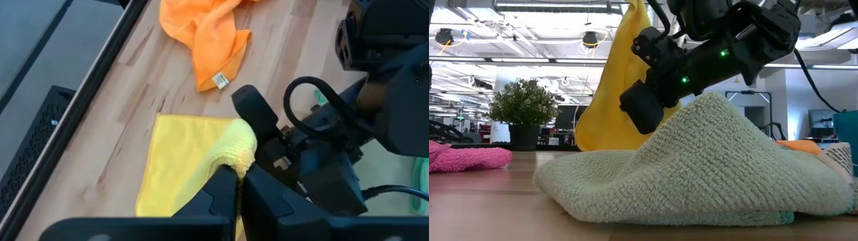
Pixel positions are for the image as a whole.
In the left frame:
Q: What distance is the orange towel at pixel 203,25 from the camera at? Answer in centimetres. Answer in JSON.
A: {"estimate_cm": 45.9}
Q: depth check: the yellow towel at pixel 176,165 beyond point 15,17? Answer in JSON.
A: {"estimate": false}
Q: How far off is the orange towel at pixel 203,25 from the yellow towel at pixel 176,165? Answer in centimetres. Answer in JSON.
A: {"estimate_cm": 26.1}
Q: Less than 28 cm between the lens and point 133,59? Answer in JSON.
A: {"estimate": false}
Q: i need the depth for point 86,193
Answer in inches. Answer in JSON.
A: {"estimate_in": 16.6}
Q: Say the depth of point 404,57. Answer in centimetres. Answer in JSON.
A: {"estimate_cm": 17.1}
